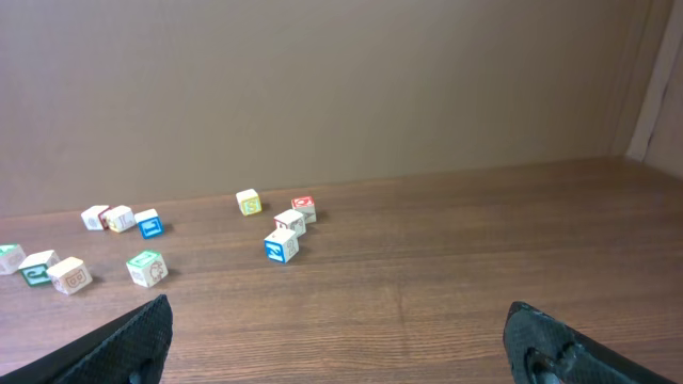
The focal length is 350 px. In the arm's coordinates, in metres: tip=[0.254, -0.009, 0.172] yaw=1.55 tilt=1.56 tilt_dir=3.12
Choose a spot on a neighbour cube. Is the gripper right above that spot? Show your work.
Neighbour cube: at (145, 266)
Spot straight below the gripper: below the picture
Error right in the picture ≈ -0.245 m
Error up in the picture ≈ 0.257 m
Picture right, in the arm's axes = (cos(yaw), sin(yaw)) = (cos(1.55), sin(1.55)) = (0.021, 1.000)
Picture up, in the arm's axes = (-sin(yaw), cos(yaw)) = (-1.000, 0.021)
Move = error right · picture right + error up · picture up = -0.245 · (0.021, 1.000) + 0.257 · (-1.000, 0.021) = (-0.262, -0.240) m
Target = tip + move = (0.254, -0.009) + (-0.262, -0.240) = (-0.008, -0.249) m
Length of the move = √((-0.262)² + (-0.240)²) = 0.355 m
Lined up (within 0.02 m)? 0.355 ≥ 0.02, so no
